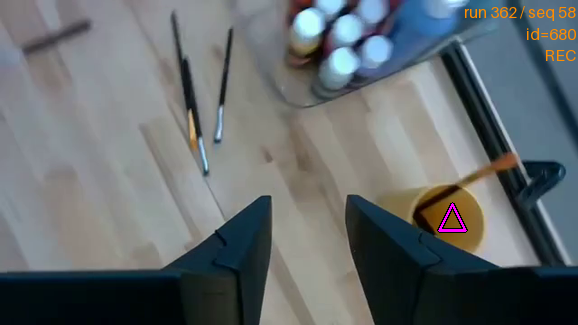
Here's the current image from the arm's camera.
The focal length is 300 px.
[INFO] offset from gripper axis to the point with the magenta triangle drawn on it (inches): 7 right; 5 down
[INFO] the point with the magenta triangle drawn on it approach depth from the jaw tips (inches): 7
